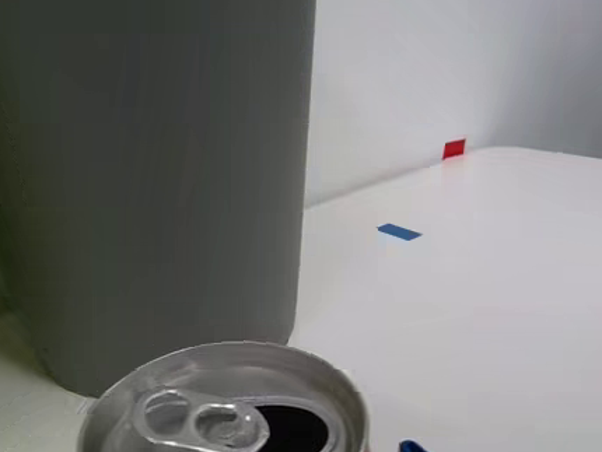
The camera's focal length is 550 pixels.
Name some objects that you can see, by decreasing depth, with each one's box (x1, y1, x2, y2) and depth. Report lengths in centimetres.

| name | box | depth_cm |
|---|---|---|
| red tape piece | [442, 139, 466, 161] | 66.5 |
| blue tape piece | [378, 223, 421, 241] | 47.5 |

